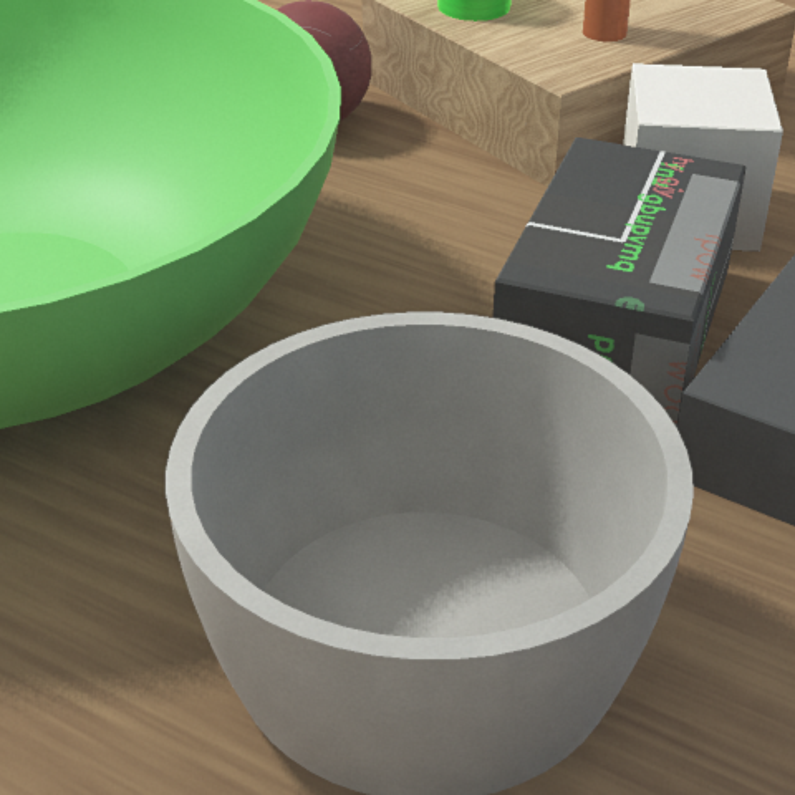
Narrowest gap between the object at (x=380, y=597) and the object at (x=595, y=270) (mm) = 37 mm
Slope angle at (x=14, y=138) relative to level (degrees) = 44°
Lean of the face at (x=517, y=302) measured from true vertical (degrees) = 0°
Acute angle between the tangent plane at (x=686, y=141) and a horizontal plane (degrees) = 90°
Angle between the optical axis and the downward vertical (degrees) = 52°
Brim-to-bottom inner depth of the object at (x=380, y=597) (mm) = 48 mm
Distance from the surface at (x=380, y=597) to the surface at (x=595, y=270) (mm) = 102 mm
